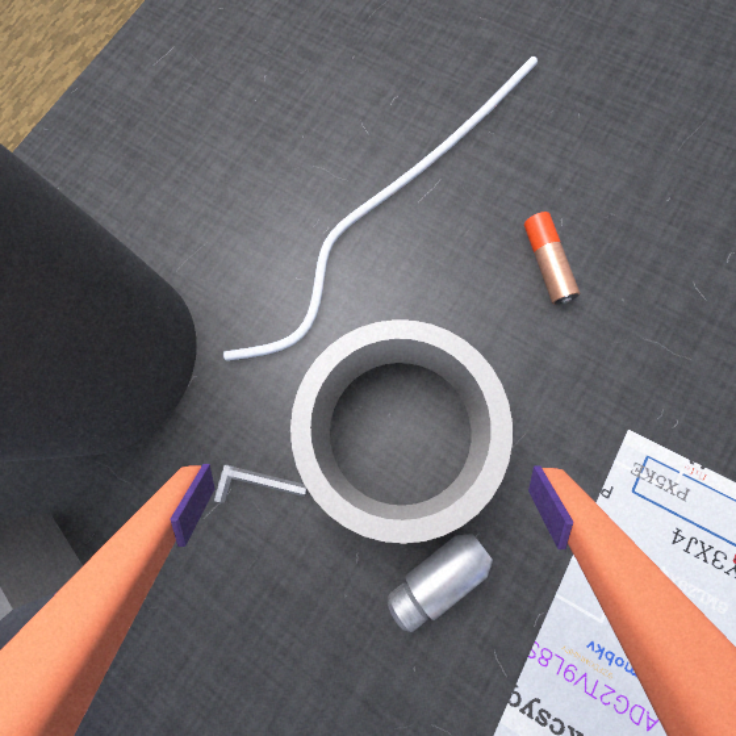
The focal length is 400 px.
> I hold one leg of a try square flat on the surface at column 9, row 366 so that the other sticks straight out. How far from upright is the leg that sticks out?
89 deg.
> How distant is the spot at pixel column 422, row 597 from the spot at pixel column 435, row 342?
4.5 in.
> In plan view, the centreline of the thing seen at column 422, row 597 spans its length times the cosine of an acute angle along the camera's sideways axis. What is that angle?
37 deg.
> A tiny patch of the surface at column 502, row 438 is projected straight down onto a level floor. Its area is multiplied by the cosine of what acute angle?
0 deg.
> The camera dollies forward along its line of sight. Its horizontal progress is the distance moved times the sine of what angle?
13 deg.
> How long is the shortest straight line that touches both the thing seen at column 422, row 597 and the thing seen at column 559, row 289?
5.0 in.
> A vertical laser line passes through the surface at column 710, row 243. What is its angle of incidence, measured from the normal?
0 deg.
